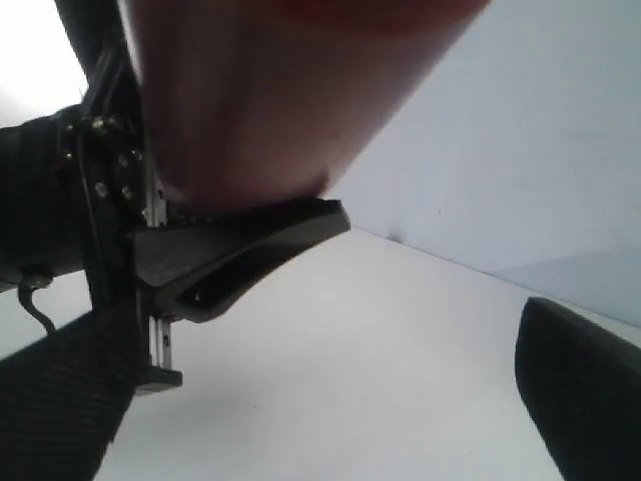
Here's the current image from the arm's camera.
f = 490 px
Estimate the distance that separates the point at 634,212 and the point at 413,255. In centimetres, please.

roughly 27.6cm

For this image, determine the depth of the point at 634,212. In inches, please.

roughly 14.6in

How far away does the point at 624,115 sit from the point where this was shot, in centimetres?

roughly 34.9cm

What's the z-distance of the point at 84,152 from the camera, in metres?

roughly 0.155m

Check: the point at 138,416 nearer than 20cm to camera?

yes

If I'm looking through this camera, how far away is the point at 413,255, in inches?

roughly 24.2in

